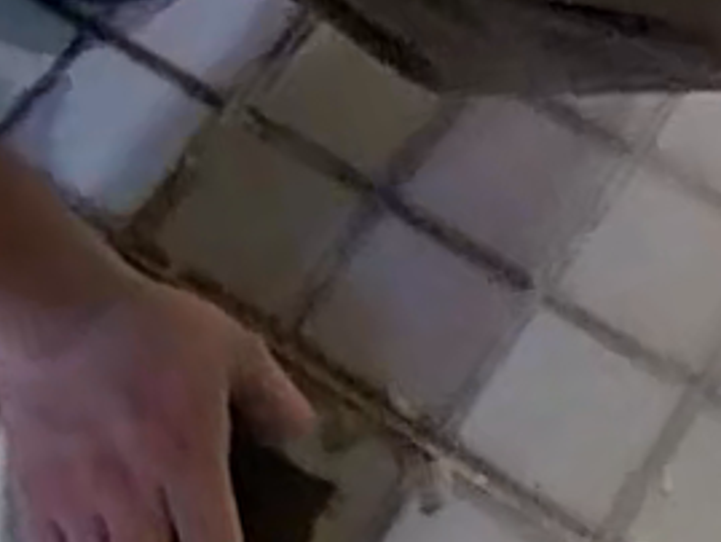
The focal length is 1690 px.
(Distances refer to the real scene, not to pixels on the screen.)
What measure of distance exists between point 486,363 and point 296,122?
0.418ft

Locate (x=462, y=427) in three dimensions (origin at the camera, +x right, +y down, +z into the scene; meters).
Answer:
(0.039, 0.060, 0.650)

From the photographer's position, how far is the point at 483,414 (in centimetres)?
65.0

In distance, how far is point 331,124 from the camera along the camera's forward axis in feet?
2.242

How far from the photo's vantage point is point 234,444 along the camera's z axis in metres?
0.617

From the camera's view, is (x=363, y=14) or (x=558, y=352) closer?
(x=363, y=14)

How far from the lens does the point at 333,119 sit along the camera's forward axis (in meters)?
0.683

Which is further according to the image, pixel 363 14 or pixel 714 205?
pixel 714 205

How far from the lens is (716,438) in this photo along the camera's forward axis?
649mm

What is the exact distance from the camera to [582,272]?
2.214 feet

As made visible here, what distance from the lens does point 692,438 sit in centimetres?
64.8

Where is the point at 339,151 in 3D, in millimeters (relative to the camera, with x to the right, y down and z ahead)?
(-9, -48, 680)

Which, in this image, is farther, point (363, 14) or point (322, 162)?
point (322, 162)

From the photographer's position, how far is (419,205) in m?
0.673

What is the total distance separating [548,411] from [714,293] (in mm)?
85

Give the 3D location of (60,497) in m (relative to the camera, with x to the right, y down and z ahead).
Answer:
(-0.109, 0.082, 0.614)

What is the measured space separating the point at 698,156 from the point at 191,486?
252mm

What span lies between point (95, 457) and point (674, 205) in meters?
0.256

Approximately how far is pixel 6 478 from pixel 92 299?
0.088 m

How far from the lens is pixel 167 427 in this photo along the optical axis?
608mm

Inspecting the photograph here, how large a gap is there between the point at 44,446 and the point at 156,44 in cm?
18.8
